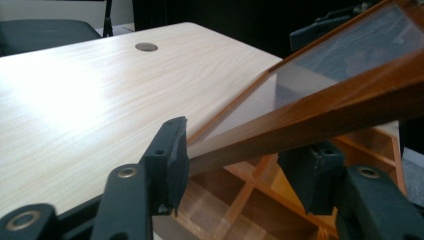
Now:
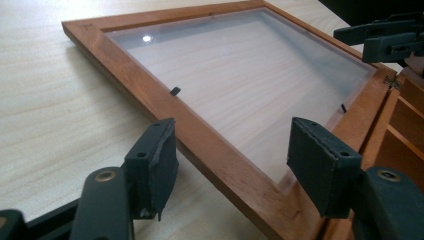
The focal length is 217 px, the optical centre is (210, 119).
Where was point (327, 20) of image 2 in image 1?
[241, 54]
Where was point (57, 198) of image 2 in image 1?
[26, 202]
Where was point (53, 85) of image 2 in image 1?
[24, 148]
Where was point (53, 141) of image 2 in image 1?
[24, 176]
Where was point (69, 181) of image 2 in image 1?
[33, 193]
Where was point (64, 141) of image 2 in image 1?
[31, 175]
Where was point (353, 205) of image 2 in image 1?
on the gripper
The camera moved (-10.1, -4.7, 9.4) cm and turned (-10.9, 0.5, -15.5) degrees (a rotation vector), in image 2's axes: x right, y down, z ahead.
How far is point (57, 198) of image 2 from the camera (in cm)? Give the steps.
Match in image 1: (26, 202)
Lens distortion: small
With the camera's turn undone = (26, 202) rotated by (10.9, -0.5, 15.5) degrees = (19, 108)
Shift in y = 108 − 198 = -90 px
Pixels from centre = 108 − 119 = -11 px
Depth = (focal length × move down − pixels from centre × move ahead) ÷ shift = (217 × (-4.7) − (-11) × 9.4) ÷ (-90) = (-1019.9 − (-103.4)) ÷ (-90) = -916.5 ÷ (-90) = 10.2 cm
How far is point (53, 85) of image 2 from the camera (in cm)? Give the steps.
Match in image 1: (24, 148)
Lens distortion: small
With the camera's turn undone = (24, 148) rotated by (10.9, -0.5, 15.5) degrees = (23, 55)
Shift in x = 23 − 53 = -30 px
Pixels from centre = 23 − 210 = -187 px
Depth = (focal length × move right − pixels from centre × move ahead) ÷ shift = (217 × (-10.1) − (-187) × 9.4) ÷ (-30) = (-2191.7 − (-1757.8)) ÷ (-30) = -433.9 ÷ (-30) = 14.5 cm
